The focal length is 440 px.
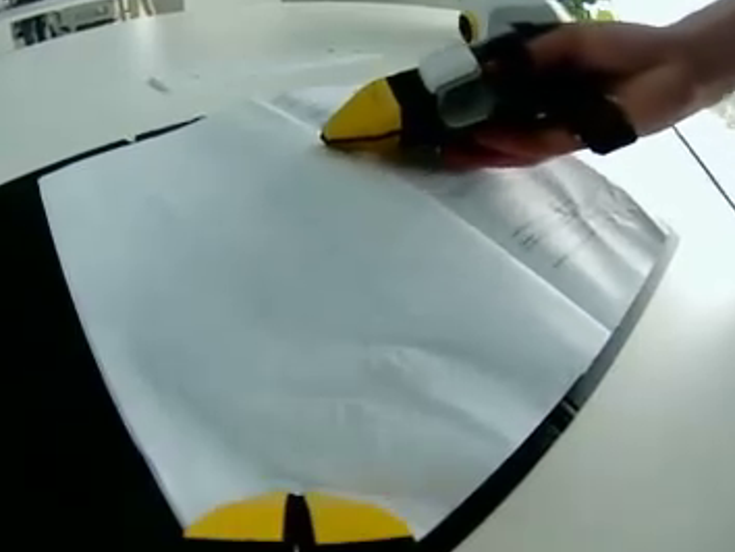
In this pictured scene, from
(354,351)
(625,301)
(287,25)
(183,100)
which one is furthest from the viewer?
(287,25)

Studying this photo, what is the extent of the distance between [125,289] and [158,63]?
1.360ft

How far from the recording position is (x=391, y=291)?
188 mm

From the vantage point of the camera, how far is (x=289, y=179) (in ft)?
0.803

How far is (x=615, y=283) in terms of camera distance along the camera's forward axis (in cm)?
21.5

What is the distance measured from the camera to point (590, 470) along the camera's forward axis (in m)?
0.142

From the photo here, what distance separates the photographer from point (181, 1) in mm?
2129

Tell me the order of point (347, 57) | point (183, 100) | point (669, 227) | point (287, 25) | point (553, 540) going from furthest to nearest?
point (287, 25) > point (347, 57) > point (183, 100) > point (669, 227) > point (553, 540)

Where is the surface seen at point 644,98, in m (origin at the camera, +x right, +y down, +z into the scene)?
(0.164, -0.101, 0.200)

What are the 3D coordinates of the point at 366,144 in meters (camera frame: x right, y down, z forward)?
(0.001, -0.086, 0.278)

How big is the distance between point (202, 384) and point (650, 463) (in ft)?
0.608

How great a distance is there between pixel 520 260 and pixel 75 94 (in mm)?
447

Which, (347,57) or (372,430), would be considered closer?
(372,430)

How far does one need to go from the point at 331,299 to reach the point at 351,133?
0.118 m

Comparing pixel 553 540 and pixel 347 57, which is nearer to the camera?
pixel 553 540

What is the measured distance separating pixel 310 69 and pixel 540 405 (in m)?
0.424

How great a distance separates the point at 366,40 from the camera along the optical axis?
62.9 centimetres

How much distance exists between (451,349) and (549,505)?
7.2cm

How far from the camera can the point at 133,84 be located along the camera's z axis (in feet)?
1.250

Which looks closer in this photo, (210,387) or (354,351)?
(210,387)

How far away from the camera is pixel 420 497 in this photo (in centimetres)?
12.4

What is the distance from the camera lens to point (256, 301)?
6.85 inches

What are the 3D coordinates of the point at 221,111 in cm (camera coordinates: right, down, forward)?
(-11.8, -14.0, 33.3)
